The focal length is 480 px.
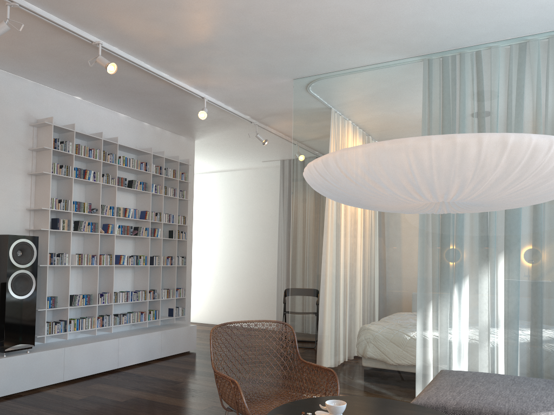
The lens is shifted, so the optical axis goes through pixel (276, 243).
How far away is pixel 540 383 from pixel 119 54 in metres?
3.77

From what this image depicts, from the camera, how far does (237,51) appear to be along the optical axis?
3752 millimetres

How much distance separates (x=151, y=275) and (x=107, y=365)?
1275mm

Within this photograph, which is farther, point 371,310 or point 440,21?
point 371,310

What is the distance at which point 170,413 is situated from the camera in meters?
3.56

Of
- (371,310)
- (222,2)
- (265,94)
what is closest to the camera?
(222,2)

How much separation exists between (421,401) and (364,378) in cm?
131

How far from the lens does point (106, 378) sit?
4573mm

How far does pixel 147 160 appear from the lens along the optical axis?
556 cm

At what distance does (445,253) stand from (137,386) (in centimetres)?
288

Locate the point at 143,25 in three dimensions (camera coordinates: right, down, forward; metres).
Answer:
(-0.94, -1.53, 3.36)

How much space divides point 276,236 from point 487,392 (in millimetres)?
5629

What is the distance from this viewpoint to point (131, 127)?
5.55 metres

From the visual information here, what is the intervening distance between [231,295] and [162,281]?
2585 mm

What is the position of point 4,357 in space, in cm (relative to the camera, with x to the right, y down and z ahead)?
(-220, 93, 387)

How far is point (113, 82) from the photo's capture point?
14.6ft

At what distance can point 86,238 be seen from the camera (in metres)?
4.95

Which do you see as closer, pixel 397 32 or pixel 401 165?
pixel 401 165

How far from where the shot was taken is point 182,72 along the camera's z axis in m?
4.19

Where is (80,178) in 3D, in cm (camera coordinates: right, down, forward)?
(-193, -64, 469)

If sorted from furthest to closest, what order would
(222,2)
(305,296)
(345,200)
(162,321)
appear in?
(162,321)
(305,296)
(222,2)
(345,200)

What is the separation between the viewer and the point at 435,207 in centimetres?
266

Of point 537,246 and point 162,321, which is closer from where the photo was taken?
point 537,246
